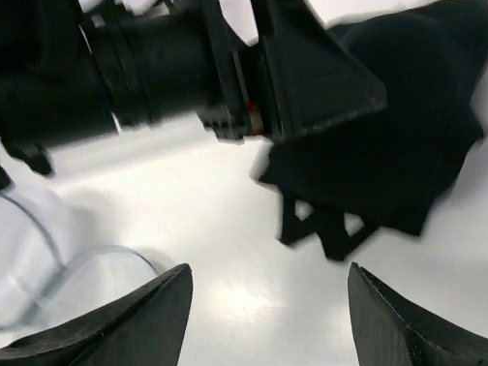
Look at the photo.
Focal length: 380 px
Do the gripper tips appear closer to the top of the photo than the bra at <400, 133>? no
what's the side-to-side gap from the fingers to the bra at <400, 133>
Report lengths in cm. right by 9.6 centimetres
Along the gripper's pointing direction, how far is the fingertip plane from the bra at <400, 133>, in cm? 16.4 centimetres
